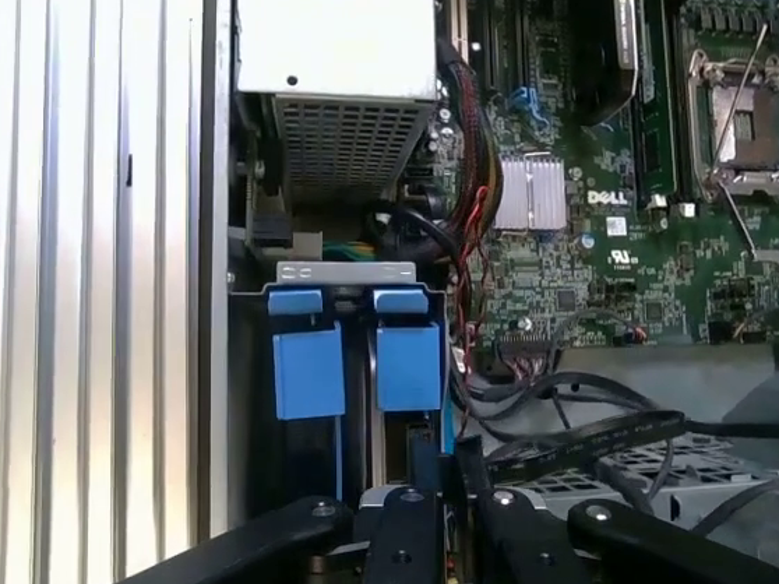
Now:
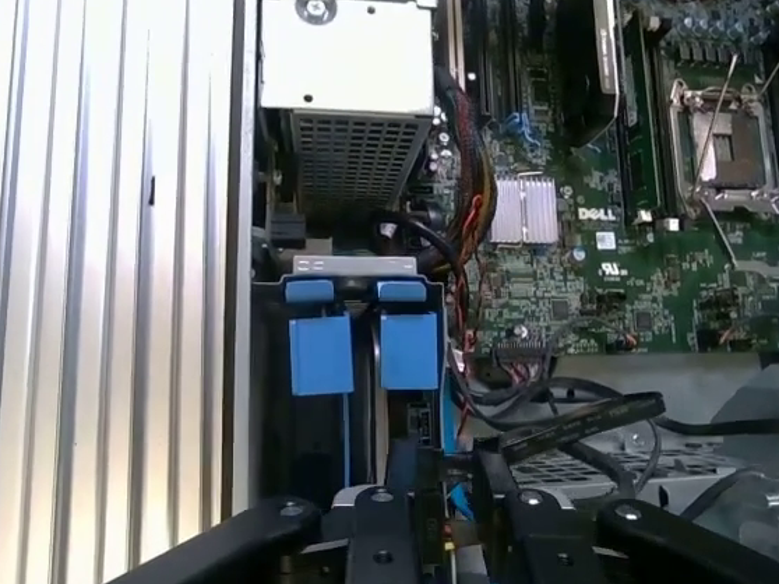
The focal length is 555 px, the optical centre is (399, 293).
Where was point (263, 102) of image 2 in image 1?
[240, 85]
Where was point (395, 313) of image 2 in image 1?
[393, 326]
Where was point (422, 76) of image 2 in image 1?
[423, 55]
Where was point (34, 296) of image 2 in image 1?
[3, 287]
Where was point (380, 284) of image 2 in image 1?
[376, 293]
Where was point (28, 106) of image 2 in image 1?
out of view
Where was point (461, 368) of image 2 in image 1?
[462, 368]
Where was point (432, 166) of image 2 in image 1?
[431, 146]
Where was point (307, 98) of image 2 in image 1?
[291, 80]
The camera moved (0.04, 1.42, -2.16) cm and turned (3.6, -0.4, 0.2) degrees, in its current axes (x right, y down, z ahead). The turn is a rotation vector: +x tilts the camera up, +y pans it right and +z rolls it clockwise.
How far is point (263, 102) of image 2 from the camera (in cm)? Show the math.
Same point in image 1: (240, 85)
Lens distortion: small
Corrected for the turn = (240, 85) rotated by (-3.6, 0.4, -0.2) degrees = (247, 125)
Shift in y = 125 - 102 = 23 px
Pixels from centre = 125 - 293 = -168 px
Depth = (focal length × move down - pixels from centre × move ahead) / shift = (555 × 1.42 - (-168) × (-2.16)) / 23 = (788.1 - 362.88) / 23 = 425.22 / 23 = 18.5 cm
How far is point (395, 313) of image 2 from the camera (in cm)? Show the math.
Same point in image 1: (393, 326)
Lens distortion: small
Corrected for the turn = (393, 326) rotated by (-3.6, 0.4, -0.2) degrees = (397, 361)
Shift in y = 361 - 313 = 48 px
Pixels from centre = 361 - 293 = 68 px
Depth = (focal length × move down - pixels from centre × move ahead) / shift = (555 × 1.42 - 68 × (-2.16)) / 48 = (788.1 - (-146.88)) / 48 = 934.98 / 48 = 19.5 cm
